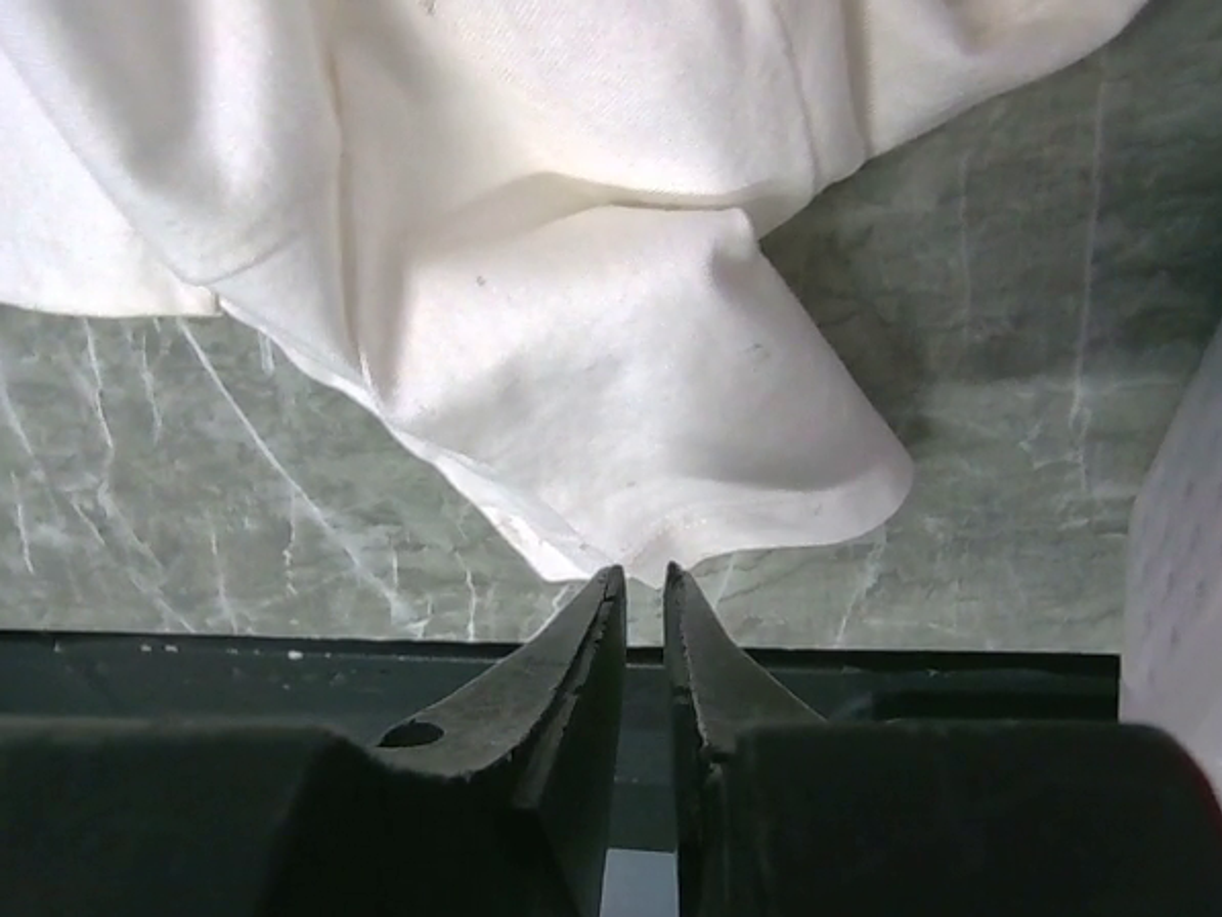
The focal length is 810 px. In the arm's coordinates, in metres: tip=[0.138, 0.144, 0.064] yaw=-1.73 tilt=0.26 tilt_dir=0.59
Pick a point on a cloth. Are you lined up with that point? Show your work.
Cloth: pixel (488, 213)
Going straight down, the gripper lands at: (668, 502)
Gap right in the image ≈ -0.032 m
Gap up in the image ≈ 0.059 m
Image right, in the arm's axes = (cos(yaw), sin(yaw)) = (cos(-1.73), sin(-1.73)) = (-0.159, -0.987)
Image up, in the arm's axes = (-sin(yaw), cos(yaw)) = (0.987, -0.159)
Move = gap right * image right + gap up * image up = -0.032 * (-0.159, -0.987) + 0.059 * (0.987, -0.159) = (0.063, 0.022) m
Target = tip + move = (0.138, 0.144) + (0.063, 0.022) = (0.201, 0.166) m
Length of the move = sqrt(0.063^2 + 0.022^2) = 0.067 m
Lined up (within 0.02 m)? 0.067 >= 0.02, so no
